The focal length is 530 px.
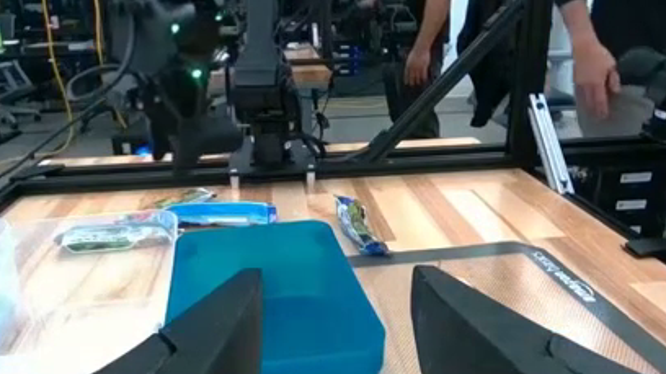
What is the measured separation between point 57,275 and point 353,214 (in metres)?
0.309

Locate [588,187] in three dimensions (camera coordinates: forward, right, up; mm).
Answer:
(812, 377, -1)

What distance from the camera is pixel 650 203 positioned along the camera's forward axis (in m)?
0.845

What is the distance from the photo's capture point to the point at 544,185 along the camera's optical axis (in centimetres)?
73.3

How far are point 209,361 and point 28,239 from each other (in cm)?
61.6

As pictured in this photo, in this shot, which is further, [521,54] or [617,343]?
[521,54]

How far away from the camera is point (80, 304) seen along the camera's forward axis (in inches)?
17.79

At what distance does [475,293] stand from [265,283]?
1.252ft

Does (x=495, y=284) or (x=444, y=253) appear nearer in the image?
(x=495, y=284)

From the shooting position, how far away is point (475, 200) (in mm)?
684

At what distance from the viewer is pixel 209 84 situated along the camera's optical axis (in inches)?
20.59

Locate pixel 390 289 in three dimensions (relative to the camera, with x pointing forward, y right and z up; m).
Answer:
(0.480, 0.051, -0.093)

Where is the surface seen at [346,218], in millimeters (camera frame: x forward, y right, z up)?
(583, 14, -34)

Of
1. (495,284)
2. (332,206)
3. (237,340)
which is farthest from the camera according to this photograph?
(332,206)

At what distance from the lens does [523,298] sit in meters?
0.463

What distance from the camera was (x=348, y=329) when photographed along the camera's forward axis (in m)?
0.395

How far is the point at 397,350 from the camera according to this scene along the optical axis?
1.305 feet

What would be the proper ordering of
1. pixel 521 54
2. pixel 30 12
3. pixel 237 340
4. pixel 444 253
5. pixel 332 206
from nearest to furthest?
1. pixel 237 340
2. pixel 444 253
3. pixel 332 206
4. pixel 521 54
5. pixel 30 12

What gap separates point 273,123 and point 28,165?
0.404 meters

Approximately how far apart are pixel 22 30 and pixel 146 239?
4029 millimetres

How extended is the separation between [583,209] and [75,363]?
22.40 inches

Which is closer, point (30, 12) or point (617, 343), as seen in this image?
point (617, 343)

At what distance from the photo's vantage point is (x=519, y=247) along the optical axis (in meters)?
0.556
